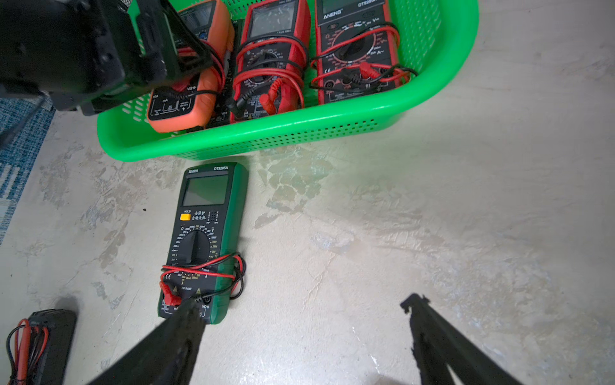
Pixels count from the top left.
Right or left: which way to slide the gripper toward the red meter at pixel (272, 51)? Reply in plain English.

Compared with the jaws, the red meter at pixel (272, 51) is off to the left.

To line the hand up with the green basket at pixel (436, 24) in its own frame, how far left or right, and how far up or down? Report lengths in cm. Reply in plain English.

In gripper coordinates, pointing the fingers straight at the green basket at pixel (436, 24) calls for a shift of 10.4 cm to the right and 12.2 cm up.

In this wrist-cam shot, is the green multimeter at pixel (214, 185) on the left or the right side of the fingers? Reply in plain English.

To center on the green multimeter at pixel (214, 185), the arm must translate left.

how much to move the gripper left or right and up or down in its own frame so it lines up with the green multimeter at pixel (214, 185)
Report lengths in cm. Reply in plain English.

The alignment correction needed for the green multimeter at pixel (214, 185) in the gripper's own frame is 11.3 cm to the left and 2.6 cm down.

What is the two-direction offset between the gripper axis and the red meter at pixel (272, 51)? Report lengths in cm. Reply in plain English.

The sideways and vertical offset from the gripper's axis to the red meter at pixel (272, 51) is 3.8 cm to the left and 11.1 cm up.

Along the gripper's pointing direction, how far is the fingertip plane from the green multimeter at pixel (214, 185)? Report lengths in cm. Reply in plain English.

For the fingertips to be even with the green multimeter at pixel (214, 185), the arm must advance 18.1 cm.

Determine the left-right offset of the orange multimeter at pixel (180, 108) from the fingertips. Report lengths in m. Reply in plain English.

The left/right displacement of the orange multimeter at pixel (180, 108) relative to the tool tip is 0.137 m to the left.

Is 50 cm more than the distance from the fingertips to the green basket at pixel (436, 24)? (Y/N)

Y

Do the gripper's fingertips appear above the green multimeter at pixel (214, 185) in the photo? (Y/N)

N.

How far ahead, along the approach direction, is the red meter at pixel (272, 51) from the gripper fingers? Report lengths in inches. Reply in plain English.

The forward offset of the red meter at pixel (272, 51) from the gripper's fingertips along the gripper's axis is 8.8 in.

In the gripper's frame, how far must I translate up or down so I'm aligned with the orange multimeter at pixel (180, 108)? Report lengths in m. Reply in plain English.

In the gripper's frame, the vertical correction needed to align with the orange multimeter at pixel (180, 108) is 0.058 m up.

